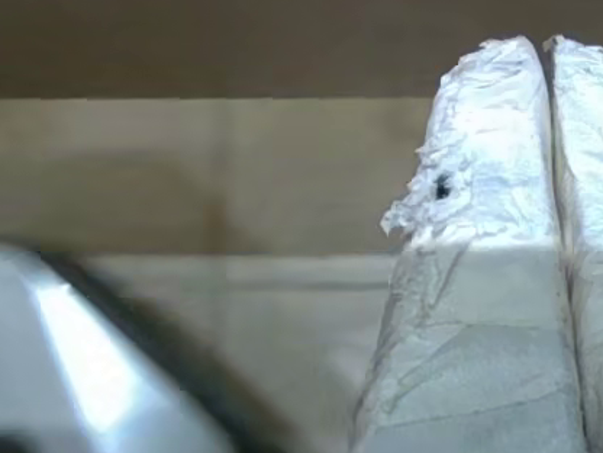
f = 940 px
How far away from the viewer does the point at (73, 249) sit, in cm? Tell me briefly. The point at (73, 249) appears at a camera distance of 74.6 cm.
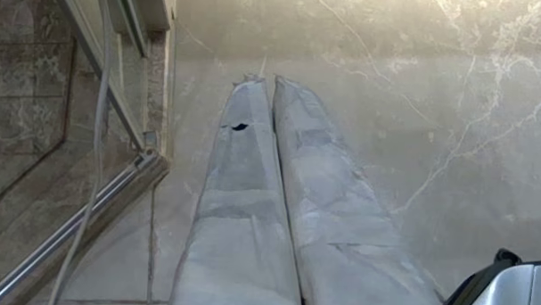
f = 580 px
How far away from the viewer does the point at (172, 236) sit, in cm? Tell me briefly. The point at (172, 236) appears at a camera distance of 72.1 cm.
